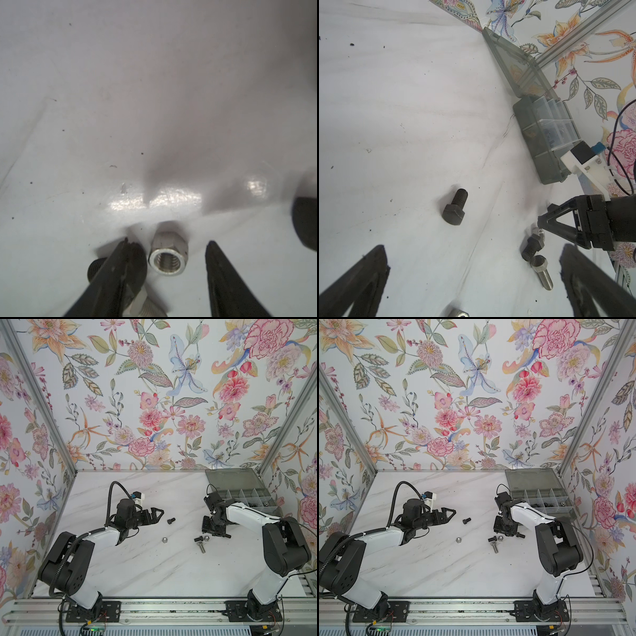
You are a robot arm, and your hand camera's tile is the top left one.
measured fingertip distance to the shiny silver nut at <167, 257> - 2.8 cm
